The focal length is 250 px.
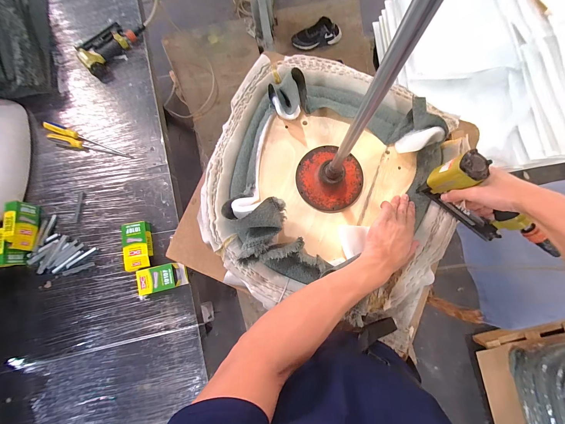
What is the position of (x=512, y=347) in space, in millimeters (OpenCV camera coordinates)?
(1260, 743, 1377)

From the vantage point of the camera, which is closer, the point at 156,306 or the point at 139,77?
the point at 156,306

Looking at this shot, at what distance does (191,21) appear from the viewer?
1.843 metres

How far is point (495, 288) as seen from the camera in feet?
2.839

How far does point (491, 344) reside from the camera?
4.622 feet

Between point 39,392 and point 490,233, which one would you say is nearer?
point 490,233

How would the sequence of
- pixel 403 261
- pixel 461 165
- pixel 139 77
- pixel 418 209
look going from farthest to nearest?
pixel 139 77 → pixel 418 209 → pixel 403 261 → pixel 461 165

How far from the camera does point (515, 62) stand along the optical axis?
4.247 ft

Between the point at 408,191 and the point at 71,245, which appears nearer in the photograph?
the point at 408,191

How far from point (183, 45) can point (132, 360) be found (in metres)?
1.599

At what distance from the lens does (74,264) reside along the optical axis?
30.65 inches

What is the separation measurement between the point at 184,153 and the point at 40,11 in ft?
2.815

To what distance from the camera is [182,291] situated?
2.611 feet

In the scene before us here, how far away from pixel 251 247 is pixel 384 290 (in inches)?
11.14

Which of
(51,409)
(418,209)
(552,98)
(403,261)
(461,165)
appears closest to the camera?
(461,165)

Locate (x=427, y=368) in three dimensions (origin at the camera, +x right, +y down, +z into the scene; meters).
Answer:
(0.849, 0.914, 1.466)

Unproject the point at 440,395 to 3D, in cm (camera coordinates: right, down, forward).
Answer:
(90.5, 105.0, 143.7)

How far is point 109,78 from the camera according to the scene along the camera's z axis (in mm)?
903

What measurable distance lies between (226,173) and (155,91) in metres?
0.612

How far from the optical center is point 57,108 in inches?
34.51

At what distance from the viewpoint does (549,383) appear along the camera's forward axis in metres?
1.171

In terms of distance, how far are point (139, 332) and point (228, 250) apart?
0.501m

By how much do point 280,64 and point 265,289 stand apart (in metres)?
0.516
